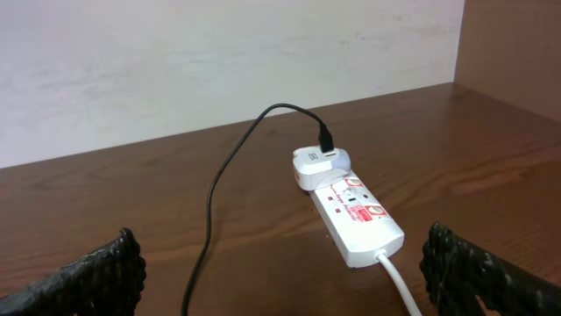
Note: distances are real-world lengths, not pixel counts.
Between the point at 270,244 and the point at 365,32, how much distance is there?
0.480 m

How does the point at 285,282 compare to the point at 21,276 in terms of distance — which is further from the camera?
the point at 21,276

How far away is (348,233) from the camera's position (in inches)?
11.21

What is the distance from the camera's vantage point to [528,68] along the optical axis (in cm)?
49.0

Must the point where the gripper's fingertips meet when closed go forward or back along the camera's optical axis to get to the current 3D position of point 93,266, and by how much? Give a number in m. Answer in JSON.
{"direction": "back", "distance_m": 0.020}

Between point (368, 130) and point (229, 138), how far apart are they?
266 millimetres

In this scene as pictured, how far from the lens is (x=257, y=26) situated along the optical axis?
1.762ft

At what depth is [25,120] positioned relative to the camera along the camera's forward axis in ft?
1.752

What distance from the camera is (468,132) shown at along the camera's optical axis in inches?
18.56

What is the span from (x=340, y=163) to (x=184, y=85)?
0.371 metres

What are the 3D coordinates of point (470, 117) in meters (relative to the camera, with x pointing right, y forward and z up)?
(0.355, 0.519, 0.073)

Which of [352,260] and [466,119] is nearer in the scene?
[352,260]

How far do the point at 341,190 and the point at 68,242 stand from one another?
35.2 centimetres

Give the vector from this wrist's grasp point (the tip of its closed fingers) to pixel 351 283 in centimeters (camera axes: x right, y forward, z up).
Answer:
(6.9, 16.9, -8.4)

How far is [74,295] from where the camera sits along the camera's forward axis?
0.218 ft

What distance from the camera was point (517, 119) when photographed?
488 mm

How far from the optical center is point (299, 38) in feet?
1.847

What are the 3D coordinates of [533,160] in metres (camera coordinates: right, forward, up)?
(0.353, 0.389, -0.005)

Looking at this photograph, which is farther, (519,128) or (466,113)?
(466,113)

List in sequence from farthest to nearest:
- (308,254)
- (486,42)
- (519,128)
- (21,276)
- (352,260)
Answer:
(486,42), (519,128), (21,276), (308,254), (352,260)

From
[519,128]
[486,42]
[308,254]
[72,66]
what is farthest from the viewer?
[486,42]

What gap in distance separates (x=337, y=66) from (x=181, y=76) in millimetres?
323

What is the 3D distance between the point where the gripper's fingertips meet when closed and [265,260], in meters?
0.219

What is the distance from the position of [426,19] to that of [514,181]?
39.9 cm

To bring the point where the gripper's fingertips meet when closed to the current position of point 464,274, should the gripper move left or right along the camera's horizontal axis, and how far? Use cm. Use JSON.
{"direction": "right", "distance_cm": 4.8}

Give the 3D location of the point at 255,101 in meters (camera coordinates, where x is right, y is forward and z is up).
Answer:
(-0.048, 0.608, 0.118)

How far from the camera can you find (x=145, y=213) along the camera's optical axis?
392mm
